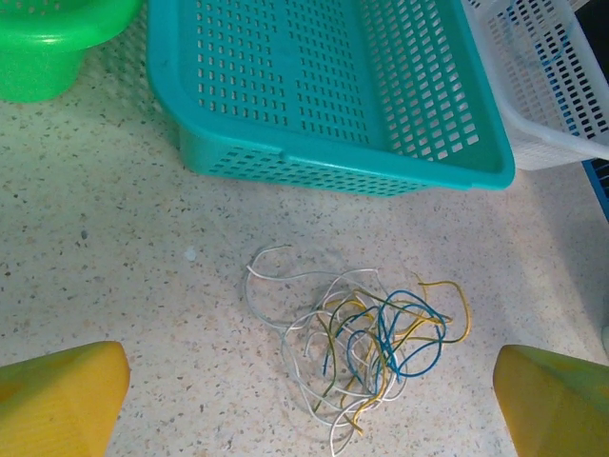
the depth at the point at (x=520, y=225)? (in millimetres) 453
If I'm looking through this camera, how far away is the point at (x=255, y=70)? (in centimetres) 32.4
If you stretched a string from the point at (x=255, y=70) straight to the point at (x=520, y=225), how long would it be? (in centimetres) 36.1
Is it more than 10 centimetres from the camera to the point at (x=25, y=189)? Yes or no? yes
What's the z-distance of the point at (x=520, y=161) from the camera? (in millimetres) 439
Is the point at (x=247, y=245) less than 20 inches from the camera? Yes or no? yes
